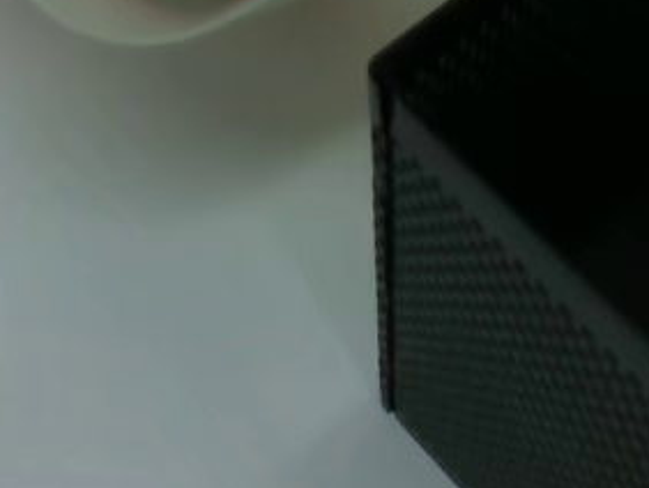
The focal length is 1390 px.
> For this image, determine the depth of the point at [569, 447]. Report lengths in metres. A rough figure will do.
0.17 metres
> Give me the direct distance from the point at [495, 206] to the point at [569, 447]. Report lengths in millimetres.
44 millimetres
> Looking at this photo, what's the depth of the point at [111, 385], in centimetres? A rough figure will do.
25 centimetres
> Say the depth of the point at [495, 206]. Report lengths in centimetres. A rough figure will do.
14 centimetres
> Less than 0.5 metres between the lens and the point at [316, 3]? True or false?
true
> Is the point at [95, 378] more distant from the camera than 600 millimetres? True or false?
false
